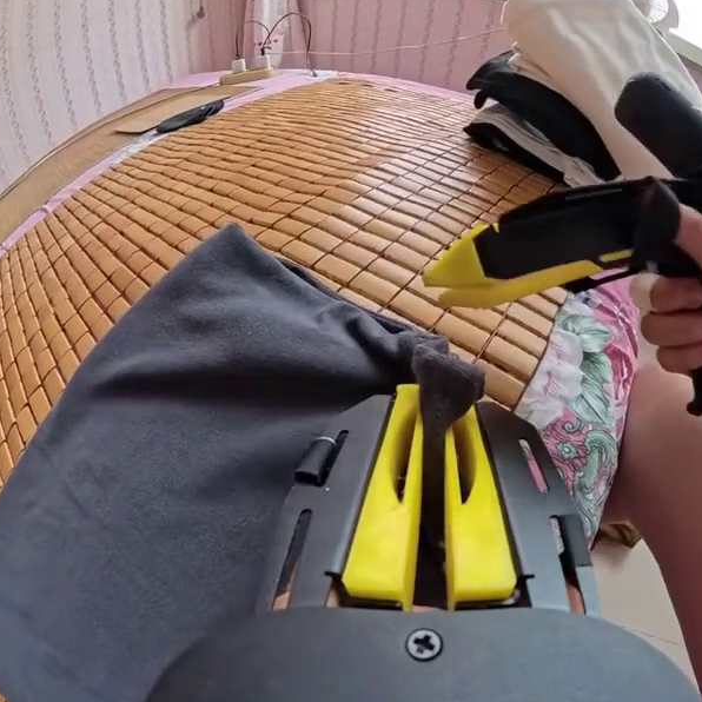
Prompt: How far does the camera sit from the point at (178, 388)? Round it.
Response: Around 7 in.

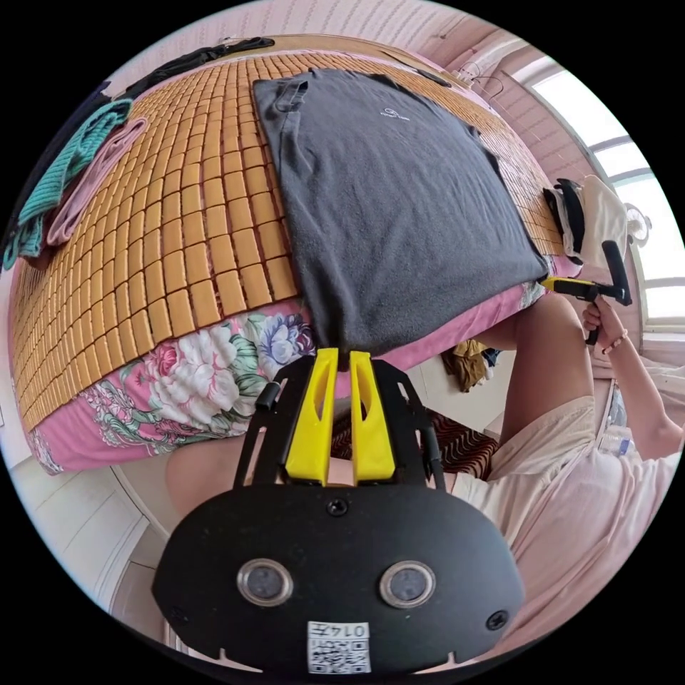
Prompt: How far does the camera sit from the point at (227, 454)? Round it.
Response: Around 6 in.

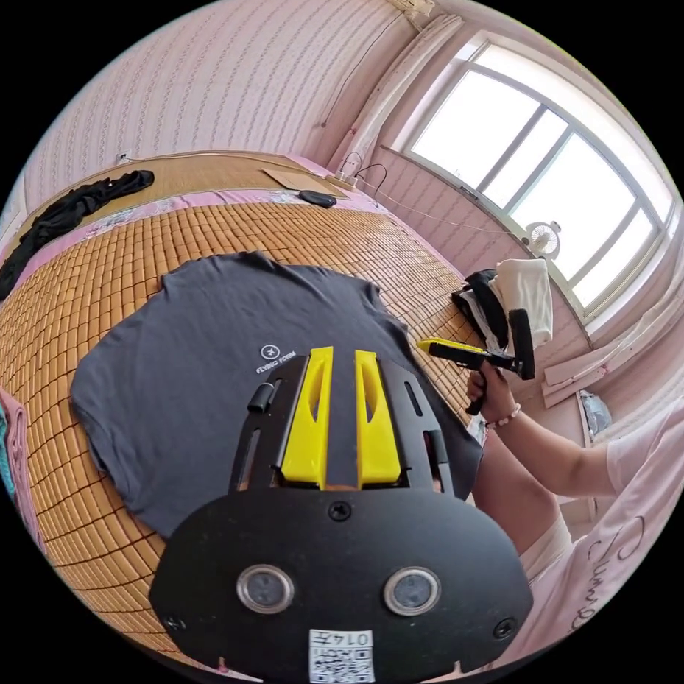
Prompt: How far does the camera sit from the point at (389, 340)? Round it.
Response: Around 15 in.

